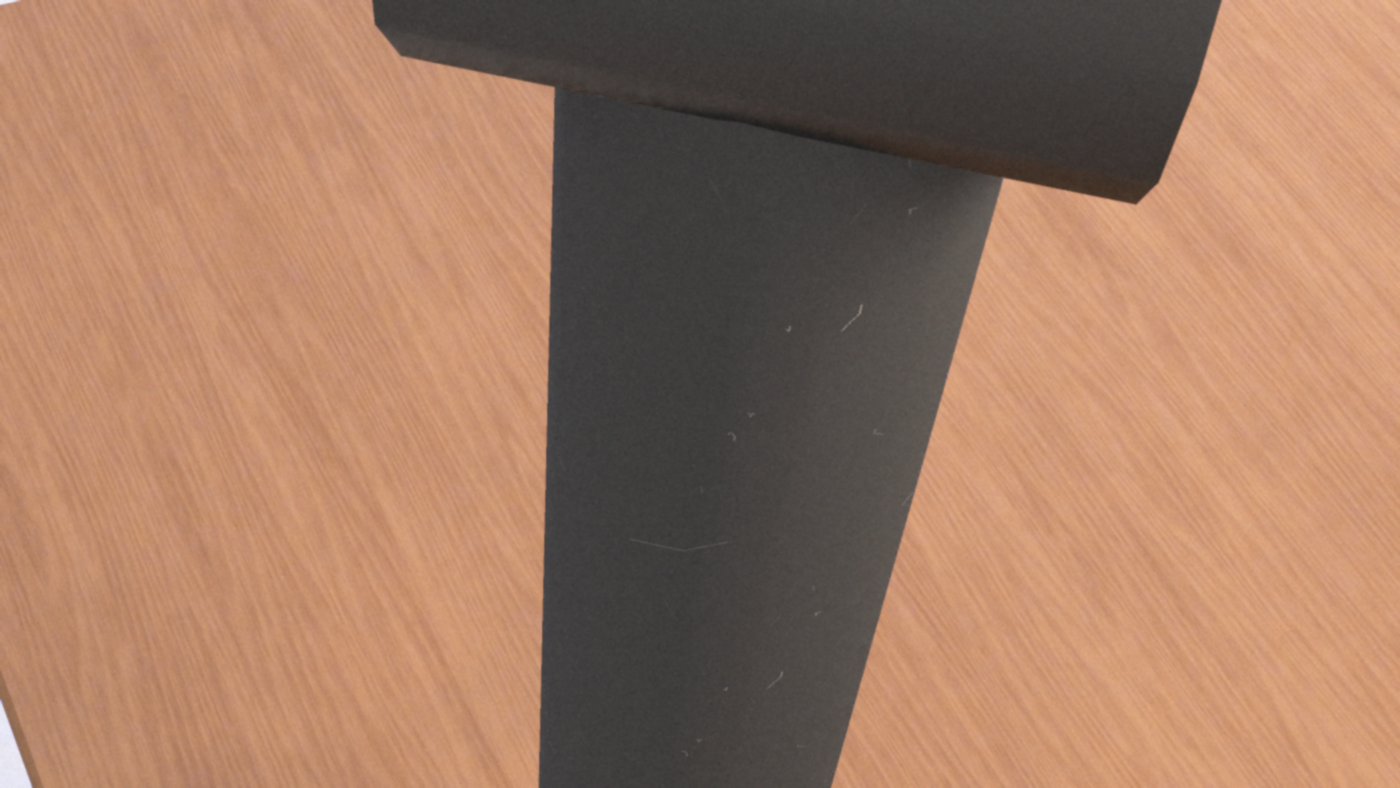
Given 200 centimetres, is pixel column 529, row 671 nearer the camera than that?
yes
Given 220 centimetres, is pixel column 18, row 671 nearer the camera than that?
yes
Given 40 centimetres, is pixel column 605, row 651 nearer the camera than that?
no
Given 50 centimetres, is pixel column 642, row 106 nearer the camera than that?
yes
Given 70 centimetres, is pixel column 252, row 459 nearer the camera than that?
no
